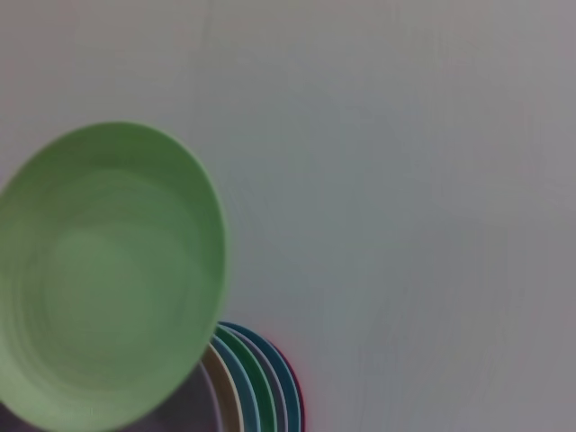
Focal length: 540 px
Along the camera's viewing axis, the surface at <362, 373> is 53 centimetres out.
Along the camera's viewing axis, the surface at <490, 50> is 54 centimetres out.
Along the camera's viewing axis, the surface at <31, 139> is 72 centimetres out.
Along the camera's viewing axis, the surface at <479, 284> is 51 centimetres out.
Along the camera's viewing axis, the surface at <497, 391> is 49 centimetres out.
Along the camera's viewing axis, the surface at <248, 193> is 61 centimetres out.
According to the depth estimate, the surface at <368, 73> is 59 centimetres from the camera.
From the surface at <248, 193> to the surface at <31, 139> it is 33 centimetres.
